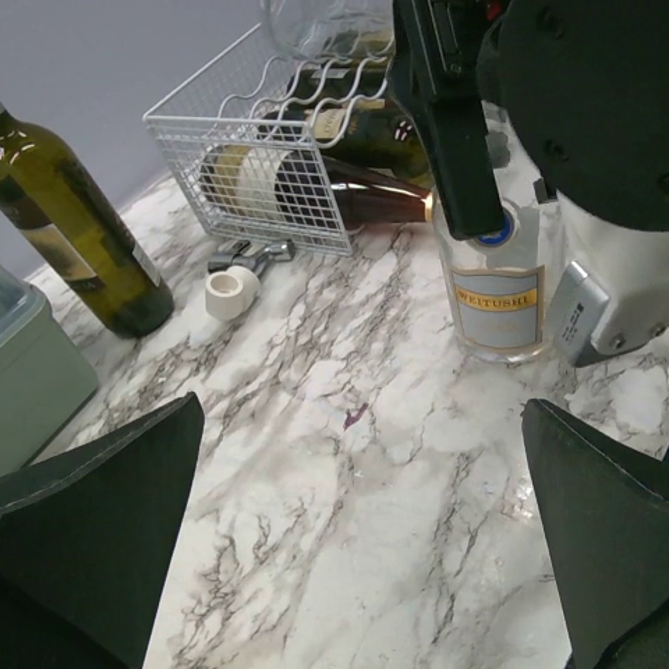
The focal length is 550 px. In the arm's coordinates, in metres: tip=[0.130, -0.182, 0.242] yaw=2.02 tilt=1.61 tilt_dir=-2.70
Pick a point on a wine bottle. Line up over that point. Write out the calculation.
Wine bottle: pixel (501, 279)
Spot straight below the gripper: (460, 637)
Error right in the picture ~ 0.055 m
Error up in the picture ~ 0.186 m
Picture right, in the arm's axes = (cos(yaw), sin(yaw)) = (cos(2.02), sin(2.02)) = (-0.434, 0.901)
Picture up, in the arm's axes = (-sin(yaw), cos(yaw)) = (-0.901, -0.434)
Move = error right * picture right + error up * picture up = 0.055 * (-0.434, 0.901) + 0.186 * (-0.901, -0.434) = (-0.191, -0.031) m
Goal = tip + move = (0.130, -0.182) + (-0.191, -0.031) = (-0.061, -0.213) m
Distance to move = sqrt((-0.191)**2 + (-0.031)**2) = 0.193 m
Lined up before moving (within 0.02 m)? 0.193 >= 0.02, so no
